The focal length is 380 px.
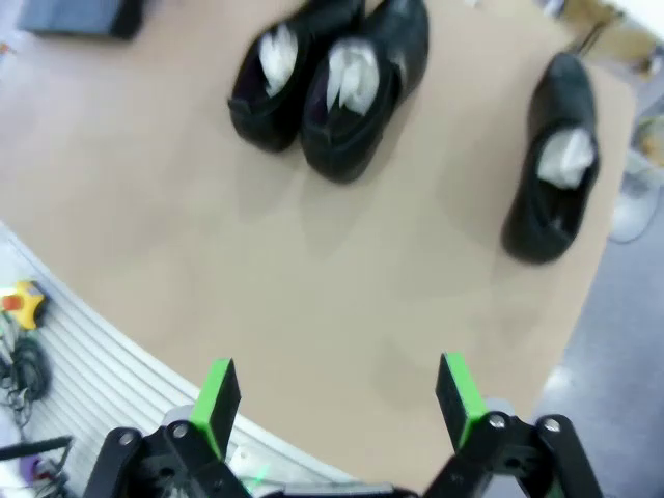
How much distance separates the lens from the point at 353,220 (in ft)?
1.328

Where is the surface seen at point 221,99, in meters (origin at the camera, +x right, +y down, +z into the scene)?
(-0.144, -0.205, 0.449)

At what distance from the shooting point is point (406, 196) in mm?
397

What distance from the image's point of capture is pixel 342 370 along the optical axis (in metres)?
0.393

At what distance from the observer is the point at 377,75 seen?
0.328m

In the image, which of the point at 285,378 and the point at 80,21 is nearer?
the point at 285,378

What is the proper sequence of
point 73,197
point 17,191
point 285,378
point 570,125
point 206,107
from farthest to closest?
point 17,191 → point 73,197 → point 206,107 → point 285,378 → point 570,125

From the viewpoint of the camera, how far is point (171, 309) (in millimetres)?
434

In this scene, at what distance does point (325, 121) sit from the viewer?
1.057 ft

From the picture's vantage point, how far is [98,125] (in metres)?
0.489

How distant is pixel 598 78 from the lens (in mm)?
365

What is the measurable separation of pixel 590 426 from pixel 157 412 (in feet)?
4.702

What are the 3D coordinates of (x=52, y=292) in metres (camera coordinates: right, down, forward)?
(-0.588, 0.075, 0.637)

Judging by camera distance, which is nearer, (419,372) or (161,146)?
(419,372)

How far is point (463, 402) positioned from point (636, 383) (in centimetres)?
156.1

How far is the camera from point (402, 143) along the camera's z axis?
0.403m

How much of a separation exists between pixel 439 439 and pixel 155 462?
1.179ft

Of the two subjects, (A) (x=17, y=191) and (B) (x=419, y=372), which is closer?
(B) (x=419, y=372)

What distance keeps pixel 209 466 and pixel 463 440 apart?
0.072 metres

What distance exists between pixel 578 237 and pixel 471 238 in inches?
5.12

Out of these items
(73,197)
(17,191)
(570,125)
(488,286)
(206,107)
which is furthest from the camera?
(17,191)

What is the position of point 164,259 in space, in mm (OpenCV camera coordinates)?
(-210, 4, 441)
